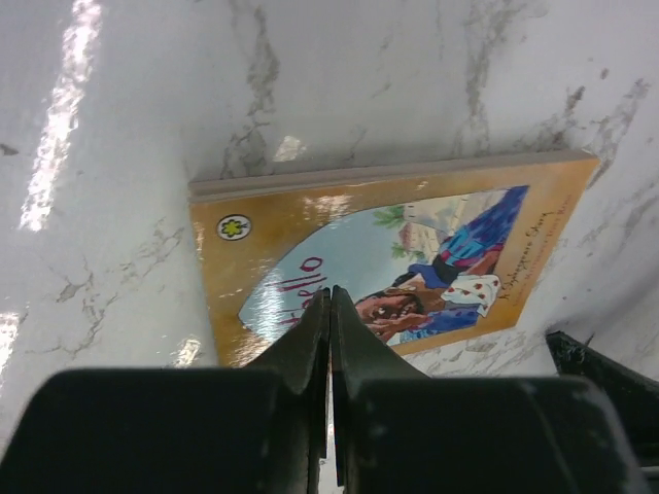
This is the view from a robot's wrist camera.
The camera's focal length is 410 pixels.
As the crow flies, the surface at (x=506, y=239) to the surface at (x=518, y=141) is 0.05 meters.
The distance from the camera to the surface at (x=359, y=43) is 0.15 meters.
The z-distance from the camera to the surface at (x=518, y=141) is 0.20 meters.
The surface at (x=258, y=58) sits 0.14 meters from the camera.
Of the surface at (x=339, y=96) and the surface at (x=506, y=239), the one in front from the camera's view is the surface at (x=339, y=96).
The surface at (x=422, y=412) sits 0.03 meters from the camera.
